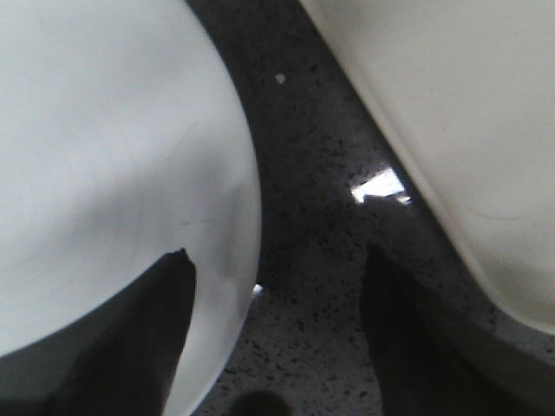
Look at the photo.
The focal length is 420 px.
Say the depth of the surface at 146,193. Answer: Looks like 5.3 in.
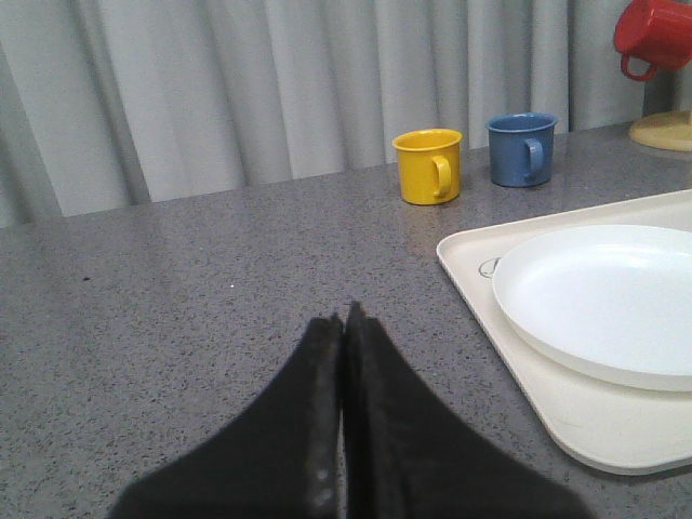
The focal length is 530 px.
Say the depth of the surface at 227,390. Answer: Looks like 13.9 in.
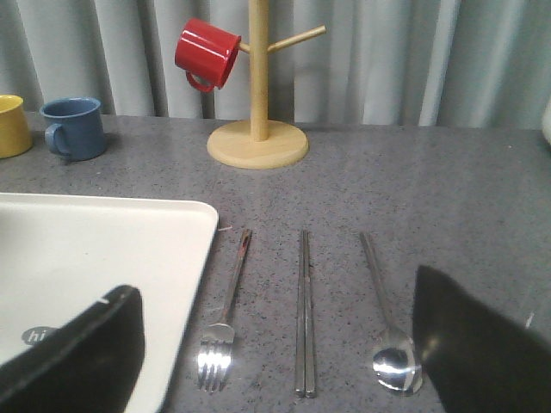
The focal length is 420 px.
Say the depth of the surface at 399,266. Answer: Looks like 16.1 in.
